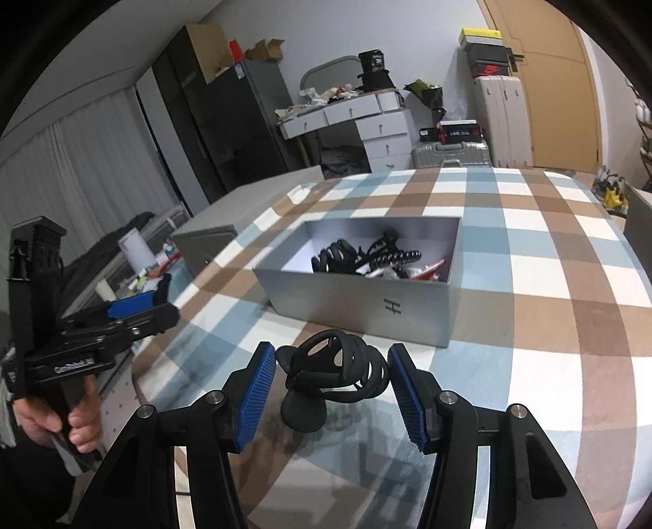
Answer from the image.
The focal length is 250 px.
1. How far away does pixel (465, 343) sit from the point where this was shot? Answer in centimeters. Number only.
17.3
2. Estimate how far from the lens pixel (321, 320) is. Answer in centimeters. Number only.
23.7
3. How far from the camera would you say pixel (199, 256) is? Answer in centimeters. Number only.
66.5
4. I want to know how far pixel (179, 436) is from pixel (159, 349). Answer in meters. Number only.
0.315
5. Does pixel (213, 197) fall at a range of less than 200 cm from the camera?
no
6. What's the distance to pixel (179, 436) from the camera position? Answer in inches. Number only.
2.3
